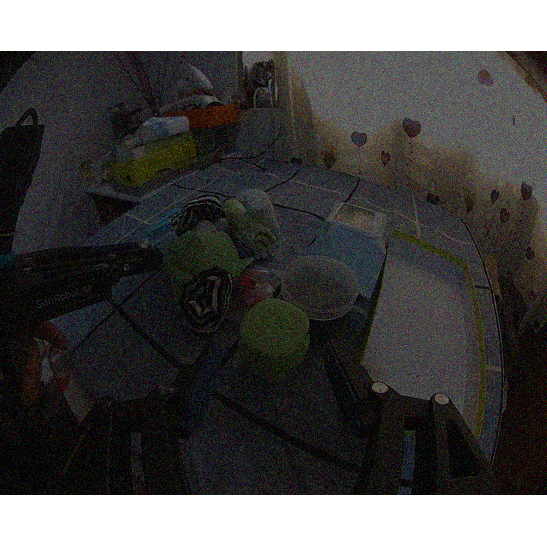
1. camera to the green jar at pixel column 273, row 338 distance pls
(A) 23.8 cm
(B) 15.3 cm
B
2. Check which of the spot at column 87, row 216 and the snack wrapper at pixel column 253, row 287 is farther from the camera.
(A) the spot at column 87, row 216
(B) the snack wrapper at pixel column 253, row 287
A
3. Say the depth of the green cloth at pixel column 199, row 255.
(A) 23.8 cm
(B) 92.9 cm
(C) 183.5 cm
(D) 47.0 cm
A
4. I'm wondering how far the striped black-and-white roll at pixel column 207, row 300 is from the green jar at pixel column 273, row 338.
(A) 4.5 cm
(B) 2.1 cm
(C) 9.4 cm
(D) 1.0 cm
C
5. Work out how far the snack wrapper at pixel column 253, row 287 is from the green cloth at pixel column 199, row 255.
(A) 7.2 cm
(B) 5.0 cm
A
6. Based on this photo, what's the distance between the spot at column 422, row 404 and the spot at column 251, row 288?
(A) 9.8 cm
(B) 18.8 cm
B
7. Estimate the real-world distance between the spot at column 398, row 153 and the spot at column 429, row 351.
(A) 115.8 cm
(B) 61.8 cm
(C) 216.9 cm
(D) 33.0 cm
B
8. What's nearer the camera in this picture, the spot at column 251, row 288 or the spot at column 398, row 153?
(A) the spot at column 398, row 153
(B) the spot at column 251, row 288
B
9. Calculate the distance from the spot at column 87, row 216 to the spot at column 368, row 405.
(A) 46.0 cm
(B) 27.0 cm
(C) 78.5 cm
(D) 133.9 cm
D
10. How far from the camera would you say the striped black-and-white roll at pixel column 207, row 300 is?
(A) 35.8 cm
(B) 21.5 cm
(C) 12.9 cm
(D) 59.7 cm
B
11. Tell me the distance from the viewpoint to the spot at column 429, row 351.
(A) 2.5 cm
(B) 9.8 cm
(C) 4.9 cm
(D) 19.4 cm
D
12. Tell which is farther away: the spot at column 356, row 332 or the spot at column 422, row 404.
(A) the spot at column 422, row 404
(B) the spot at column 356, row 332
B
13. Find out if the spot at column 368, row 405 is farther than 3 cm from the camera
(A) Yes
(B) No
A
